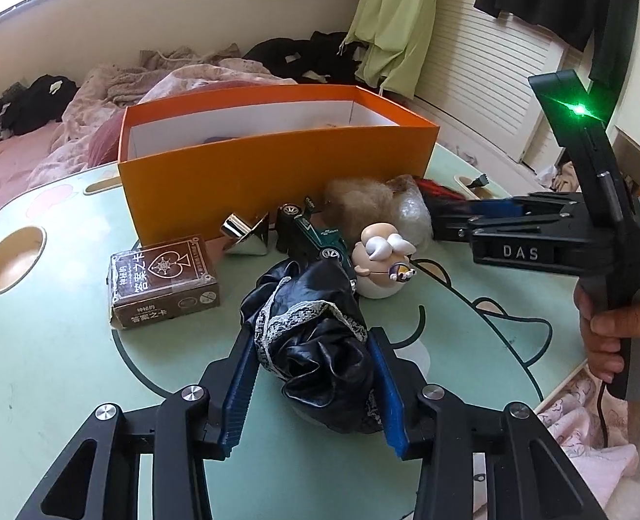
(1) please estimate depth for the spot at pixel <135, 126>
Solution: 208 mm
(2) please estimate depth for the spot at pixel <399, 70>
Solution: 934 mm
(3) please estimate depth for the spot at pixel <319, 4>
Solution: 1078 mm
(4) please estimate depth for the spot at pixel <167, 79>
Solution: 548 mm
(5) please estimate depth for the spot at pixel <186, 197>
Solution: 159 mm
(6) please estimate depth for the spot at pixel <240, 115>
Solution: 258 mm
